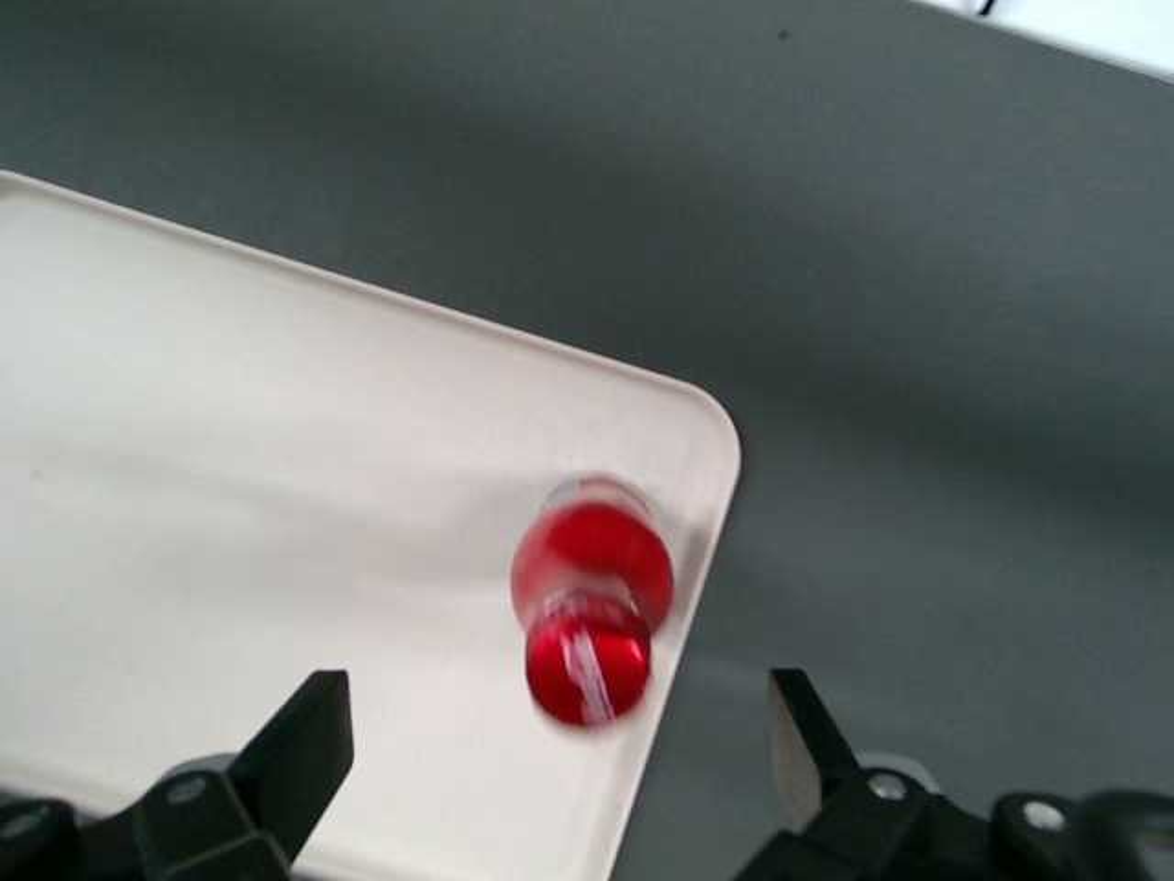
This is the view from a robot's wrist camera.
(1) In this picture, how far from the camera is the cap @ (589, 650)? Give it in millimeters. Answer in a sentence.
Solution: Measured from the camera, the cap @ (589, 650) is 167 millimeters away.
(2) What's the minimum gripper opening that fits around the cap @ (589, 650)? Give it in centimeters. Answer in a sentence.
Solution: Width-wise, the cap @ (589, 650) comes in at 3.0 centimeters.
